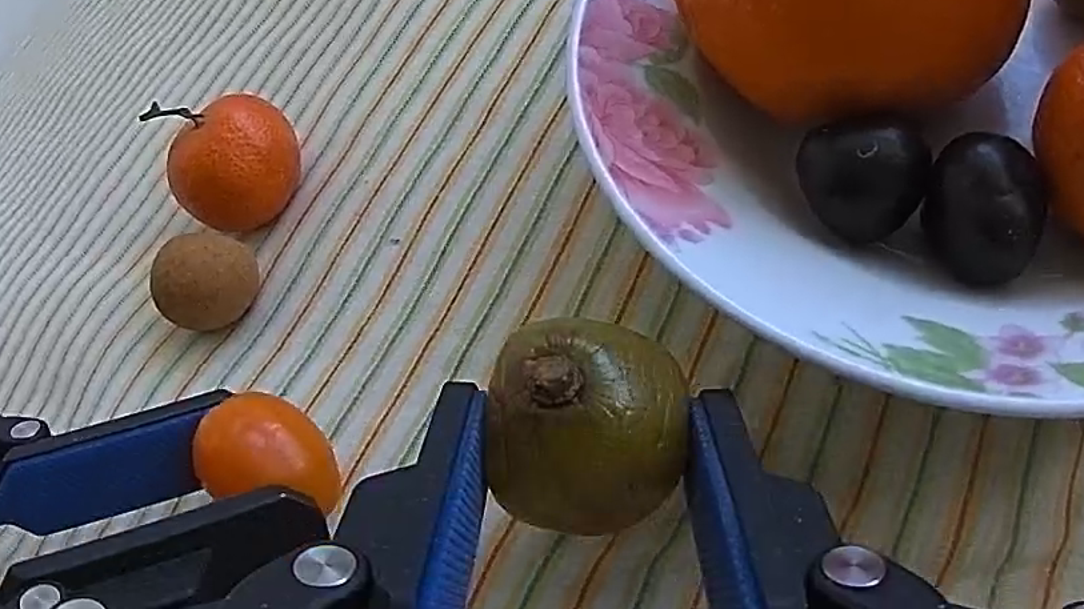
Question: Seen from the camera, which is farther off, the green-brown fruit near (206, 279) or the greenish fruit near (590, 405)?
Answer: green-brown fruit

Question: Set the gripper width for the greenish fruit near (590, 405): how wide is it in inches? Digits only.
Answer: 1.1

